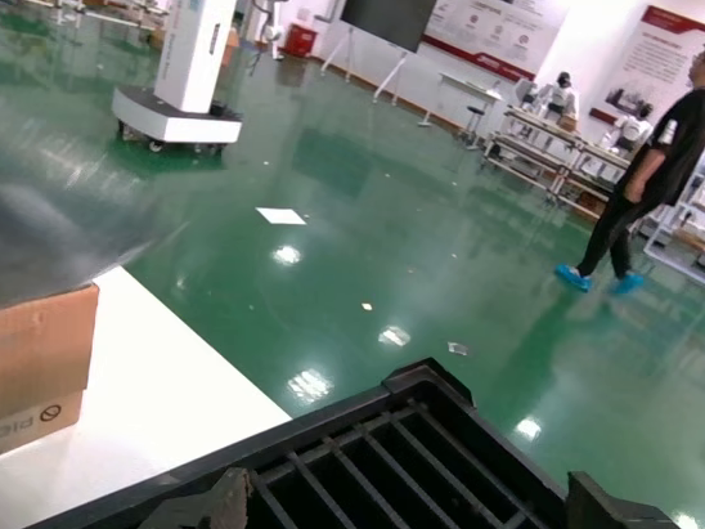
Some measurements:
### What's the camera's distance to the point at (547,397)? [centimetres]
That's 228.0 cm.

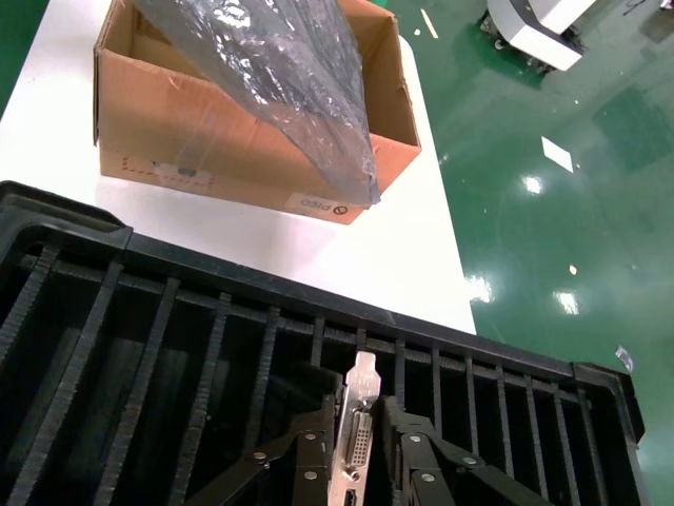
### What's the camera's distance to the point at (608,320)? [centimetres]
That's 204.8 cm.

